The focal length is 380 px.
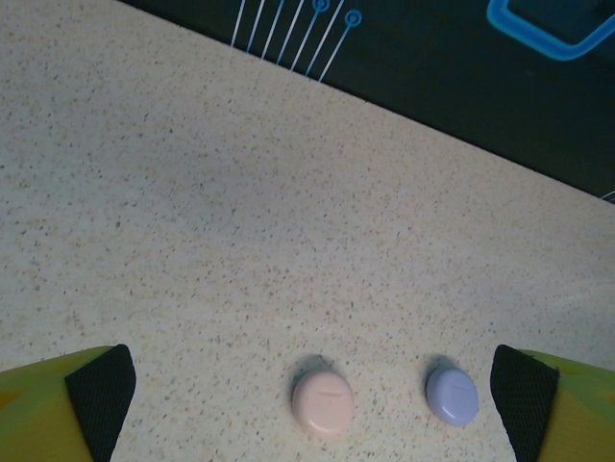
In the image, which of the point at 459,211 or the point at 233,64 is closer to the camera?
the point at 233,64

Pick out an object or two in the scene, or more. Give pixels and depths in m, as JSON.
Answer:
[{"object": "pink case", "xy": [323, 402], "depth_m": 0.280}]

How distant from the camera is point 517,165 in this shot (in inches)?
21.55

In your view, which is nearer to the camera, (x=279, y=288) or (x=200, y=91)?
(x=279, y=288)

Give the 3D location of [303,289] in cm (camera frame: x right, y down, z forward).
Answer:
(-0.4, 5.2, 33.5)

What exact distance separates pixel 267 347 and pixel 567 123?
1.544 feet

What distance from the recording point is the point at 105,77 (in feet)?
1.140

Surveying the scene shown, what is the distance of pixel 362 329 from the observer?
0.340 m

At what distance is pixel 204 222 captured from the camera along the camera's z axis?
1.066 ft

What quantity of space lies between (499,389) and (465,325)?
0.324 m

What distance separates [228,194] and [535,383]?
0.301 m

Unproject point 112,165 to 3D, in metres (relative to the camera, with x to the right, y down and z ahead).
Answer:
(-0.165, -0.055, 0.316)

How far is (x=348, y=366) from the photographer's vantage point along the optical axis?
0.321 metres

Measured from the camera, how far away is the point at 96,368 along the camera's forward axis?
8.0cm

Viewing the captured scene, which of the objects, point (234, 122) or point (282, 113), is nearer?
point (234, 122)

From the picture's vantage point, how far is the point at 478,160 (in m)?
0.515

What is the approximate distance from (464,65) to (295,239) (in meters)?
0.283

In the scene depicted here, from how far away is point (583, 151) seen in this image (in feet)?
1.701
